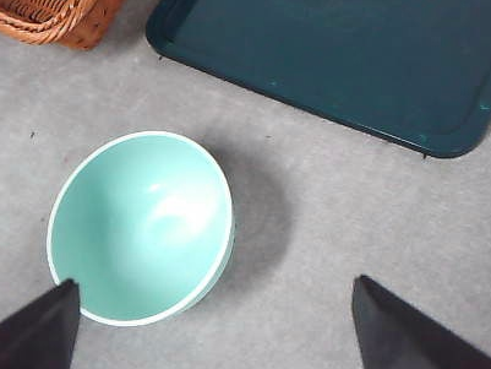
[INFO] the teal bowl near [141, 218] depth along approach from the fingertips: 0.25 metres
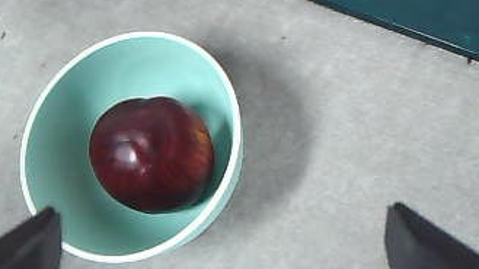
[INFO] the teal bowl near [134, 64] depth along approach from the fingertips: 0.26 metres
